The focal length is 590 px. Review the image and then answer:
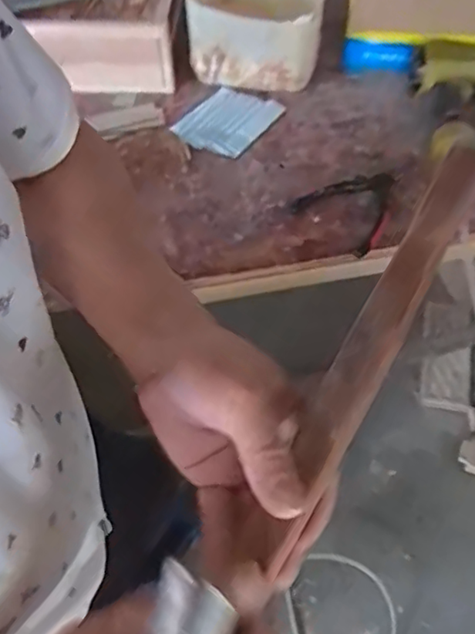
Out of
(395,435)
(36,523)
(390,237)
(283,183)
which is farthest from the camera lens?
(395,435)

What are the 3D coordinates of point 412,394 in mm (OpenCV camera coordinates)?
(441, 196, 1481)

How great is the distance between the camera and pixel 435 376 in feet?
4.832

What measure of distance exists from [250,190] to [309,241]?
4.41 inches

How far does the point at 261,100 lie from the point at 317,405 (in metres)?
0.651

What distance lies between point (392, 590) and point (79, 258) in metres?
1.093

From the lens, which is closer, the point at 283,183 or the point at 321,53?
the point at 283,183

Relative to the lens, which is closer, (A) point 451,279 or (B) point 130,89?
(B) point 130,89

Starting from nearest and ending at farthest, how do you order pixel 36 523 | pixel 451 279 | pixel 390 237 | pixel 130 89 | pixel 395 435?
pixel 36 523 < pixel 390 237 < pixel 130 89 < pixel 395 435 < pixel 451 279

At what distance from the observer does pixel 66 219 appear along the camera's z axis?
1.214 feet

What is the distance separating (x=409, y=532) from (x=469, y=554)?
0.426 feet

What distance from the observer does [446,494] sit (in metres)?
1.316

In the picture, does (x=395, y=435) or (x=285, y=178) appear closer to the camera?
(x=285, y=178)

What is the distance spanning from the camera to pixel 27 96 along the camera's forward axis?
34.7 centimetres

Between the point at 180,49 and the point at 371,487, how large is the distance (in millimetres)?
988

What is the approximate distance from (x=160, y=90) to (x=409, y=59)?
0.362m

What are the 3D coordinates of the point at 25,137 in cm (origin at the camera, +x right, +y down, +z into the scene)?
(-12.5, -10.6, 35.4)

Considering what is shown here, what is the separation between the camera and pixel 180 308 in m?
0.341

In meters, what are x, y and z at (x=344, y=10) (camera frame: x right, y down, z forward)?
(0.151, -0.433, 0.856)

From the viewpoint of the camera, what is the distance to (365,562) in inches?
48.22

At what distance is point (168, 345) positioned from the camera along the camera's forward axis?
32.5 centimetres

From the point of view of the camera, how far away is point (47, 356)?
1.153ft

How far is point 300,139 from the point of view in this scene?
0.835 metres
